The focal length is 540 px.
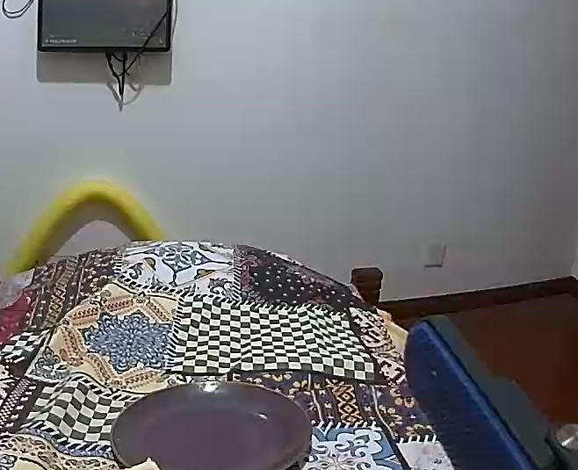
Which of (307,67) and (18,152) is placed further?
(307,67)

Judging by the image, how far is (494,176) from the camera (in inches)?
79.88

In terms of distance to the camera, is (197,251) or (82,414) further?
(197,251)

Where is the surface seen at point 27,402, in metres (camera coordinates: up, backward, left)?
(-0.186, -0.504, 0.265)

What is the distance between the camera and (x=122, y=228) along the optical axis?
1654 millimetres

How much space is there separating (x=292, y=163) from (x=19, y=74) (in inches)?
36.00

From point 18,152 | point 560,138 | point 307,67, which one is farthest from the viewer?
point 560,138

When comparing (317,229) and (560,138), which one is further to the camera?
(560,138)

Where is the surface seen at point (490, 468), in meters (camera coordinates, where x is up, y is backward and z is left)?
(-0.041, -0.084, -0.037)

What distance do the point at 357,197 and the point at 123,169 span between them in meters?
0.80

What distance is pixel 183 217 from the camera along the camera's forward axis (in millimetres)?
1721

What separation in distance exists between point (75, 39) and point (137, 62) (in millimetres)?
213

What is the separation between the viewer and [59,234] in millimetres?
1594

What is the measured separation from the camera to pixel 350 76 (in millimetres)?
1726

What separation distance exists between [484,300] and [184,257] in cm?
168.0

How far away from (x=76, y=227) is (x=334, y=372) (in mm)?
1198

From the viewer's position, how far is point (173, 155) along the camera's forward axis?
1.65 meters

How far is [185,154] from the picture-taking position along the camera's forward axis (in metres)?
1.66

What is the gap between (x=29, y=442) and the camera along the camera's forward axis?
1.408ft

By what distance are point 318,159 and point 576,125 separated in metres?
1.23

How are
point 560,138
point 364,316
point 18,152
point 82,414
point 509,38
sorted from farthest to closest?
1. point 560,138
2. point 509,38
3. point 18,152
4. point 364,316
5. point 82,414

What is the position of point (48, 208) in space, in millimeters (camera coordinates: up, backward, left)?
(73, -1578, 749)

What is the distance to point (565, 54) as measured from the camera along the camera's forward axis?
196.3cm
